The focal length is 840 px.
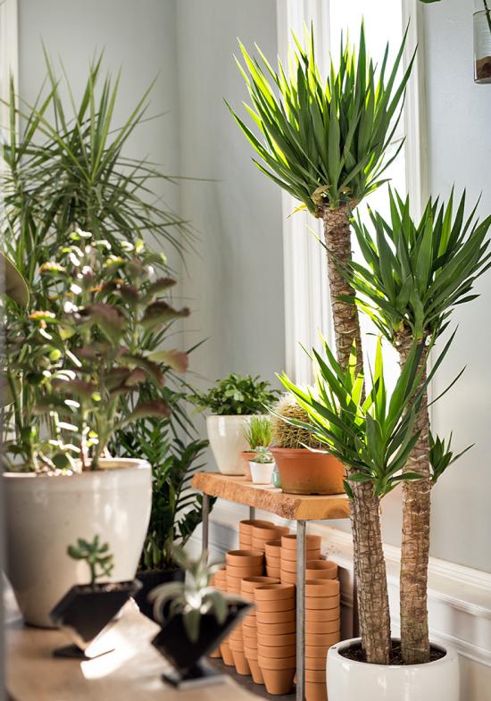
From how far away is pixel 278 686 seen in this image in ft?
6.64

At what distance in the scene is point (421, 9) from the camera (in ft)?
6.64

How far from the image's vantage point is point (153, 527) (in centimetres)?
48

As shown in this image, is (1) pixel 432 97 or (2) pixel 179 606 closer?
(2) pixel 179 606

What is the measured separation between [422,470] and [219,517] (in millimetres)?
1593

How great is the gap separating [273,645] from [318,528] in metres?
0.52

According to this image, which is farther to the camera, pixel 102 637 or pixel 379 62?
pixel 379 62

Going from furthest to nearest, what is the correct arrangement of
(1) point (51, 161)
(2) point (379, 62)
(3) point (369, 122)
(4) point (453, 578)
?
1. (1) point (51, 161)
2. (2) point (379, 62)
3. (4) point (453, 578)
4. (3) point (369, 122)

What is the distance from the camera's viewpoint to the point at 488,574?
1.82 metres

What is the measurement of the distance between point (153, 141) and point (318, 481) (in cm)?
198

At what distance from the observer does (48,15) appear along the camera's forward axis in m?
3.50

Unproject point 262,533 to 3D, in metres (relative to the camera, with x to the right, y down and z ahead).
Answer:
(0.05, 0.54, 2.47)

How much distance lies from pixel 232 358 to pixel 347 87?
64.5 inches

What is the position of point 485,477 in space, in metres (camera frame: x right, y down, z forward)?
(0.53, 0.28, 1.84)

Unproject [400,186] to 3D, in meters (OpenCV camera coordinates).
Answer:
(0.41, -0.43, 2.21)

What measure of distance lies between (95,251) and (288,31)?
7.88 ft

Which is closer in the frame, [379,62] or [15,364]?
[15,364]

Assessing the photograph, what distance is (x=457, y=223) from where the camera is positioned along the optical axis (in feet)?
4.99

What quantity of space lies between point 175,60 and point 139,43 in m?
0.18

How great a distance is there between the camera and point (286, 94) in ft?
5.26

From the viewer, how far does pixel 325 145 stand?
1559 millimetres

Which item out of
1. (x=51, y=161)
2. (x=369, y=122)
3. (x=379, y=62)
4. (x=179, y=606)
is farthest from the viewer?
(x=51, y=161)

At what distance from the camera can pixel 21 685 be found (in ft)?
1.12
